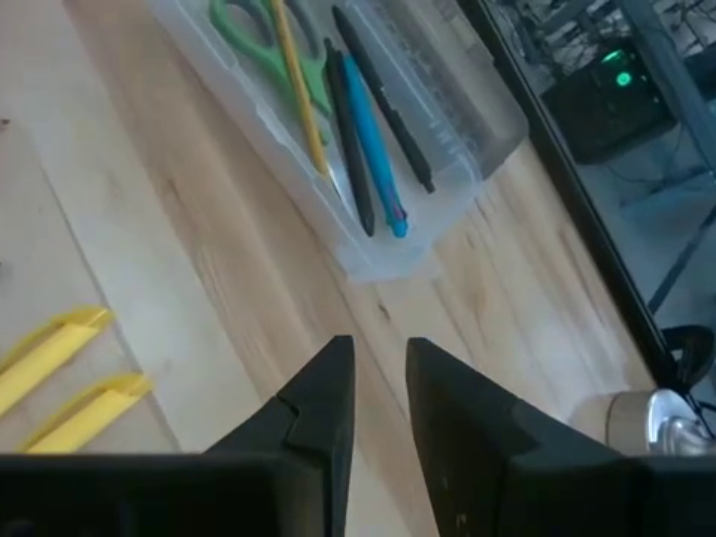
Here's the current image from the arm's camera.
Q1. What's the distance from my viewpoint to the spot at 313,439? Measure in centimetres. Roughly is fine.
A1. 6 cm.

Q2. The spot at 669,103 is it farther from camera than the spot at 393,430? Write 1 for yes and 0 for no.
A2. 1

Q3. What's the camera depth reading for the spot at 618,373? Measure in centimetres. Roughly is fine.
A3. 47 cm.

Q4. Which one is closer to the lens, the spot at 191,425 or the spot at 698,291, in this image?
A4. The spot at 191,425.

Q5. The spot at 191,425 from the spot at 669,103, distance? Measure in centimetres. Roughly is fine.
A5. 284 cm.

Q6. Guess how far the spot at 243,91 is from the lens. Measure in centimetres. Roughly is fine.
A6. 25 cm.

Q7. distance between the spot at 698,291 and the spot at 618,373? Measure in centimetres. Roughly is fine.
A7. 337 cm.

